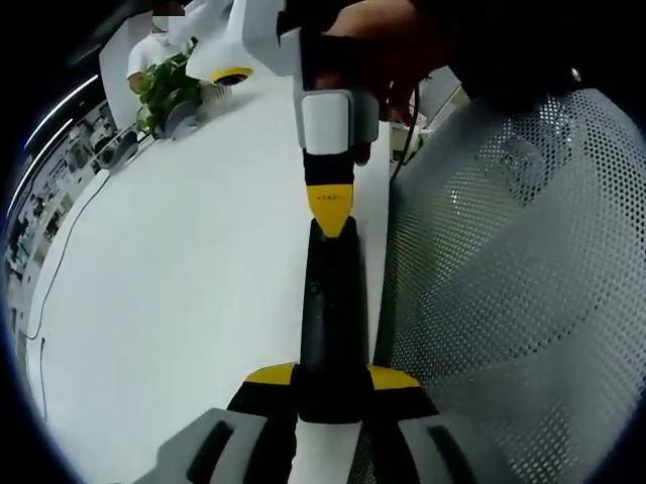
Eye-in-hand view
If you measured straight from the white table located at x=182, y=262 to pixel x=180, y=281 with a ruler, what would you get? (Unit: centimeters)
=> Approx. 2.0 centimeters
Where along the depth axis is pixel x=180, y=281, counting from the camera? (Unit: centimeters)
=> Approx. 14.9 centimeters
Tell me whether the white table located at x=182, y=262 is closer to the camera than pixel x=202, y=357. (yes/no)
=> No
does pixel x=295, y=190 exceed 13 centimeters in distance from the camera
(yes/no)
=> Yes
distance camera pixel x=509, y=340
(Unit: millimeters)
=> Approx. 69 millimeters
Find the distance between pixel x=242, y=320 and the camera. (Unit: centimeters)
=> Approx. 13.5 centimeters
